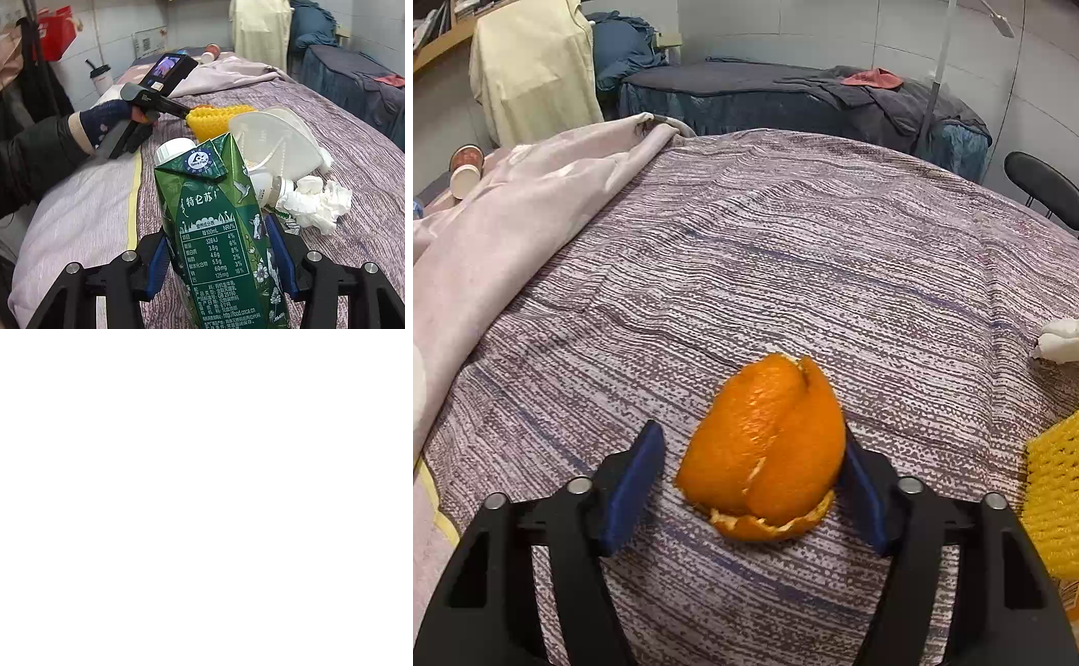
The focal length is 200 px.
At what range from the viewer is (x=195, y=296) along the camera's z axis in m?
0.077

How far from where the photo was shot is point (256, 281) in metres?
0.074

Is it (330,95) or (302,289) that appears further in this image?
(330,95)

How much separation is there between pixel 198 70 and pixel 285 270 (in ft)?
2.210

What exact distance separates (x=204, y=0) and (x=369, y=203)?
2.315 meters

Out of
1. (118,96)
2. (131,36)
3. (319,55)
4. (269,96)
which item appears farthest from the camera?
(131,36)

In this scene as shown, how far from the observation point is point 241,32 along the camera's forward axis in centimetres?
131.0

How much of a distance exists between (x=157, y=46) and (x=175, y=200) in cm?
213.1

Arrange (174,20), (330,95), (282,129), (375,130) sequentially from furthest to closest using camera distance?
(174,20)
(330,95)
(375,130)
(282,129)

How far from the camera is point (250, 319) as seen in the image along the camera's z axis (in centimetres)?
6.7

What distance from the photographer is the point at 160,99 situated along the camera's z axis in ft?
1.028

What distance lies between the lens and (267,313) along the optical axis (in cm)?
6.8

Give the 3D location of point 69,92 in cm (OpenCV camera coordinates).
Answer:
(-84.2, -44.6, 101.1)

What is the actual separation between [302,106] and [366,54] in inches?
85.58

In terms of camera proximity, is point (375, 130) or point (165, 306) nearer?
point (165, 306)

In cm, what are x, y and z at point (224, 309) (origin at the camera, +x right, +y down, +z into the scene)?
(0.8, 6.3, 7.2)

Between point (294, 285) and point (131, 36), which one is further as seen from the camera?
point (131, 36)

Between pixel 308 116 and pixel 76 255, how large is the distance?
0.472 m

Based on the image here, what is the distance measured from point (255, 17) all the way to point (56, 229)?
1.682m

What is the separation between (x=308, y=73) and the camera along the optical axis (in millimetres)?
1483

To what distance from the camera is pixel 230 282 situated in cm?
7.6

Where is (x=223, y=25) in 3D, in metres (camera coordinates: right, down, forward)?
(0.183, -1.486, 1.779)

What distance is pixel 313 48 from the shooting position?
1.439 m
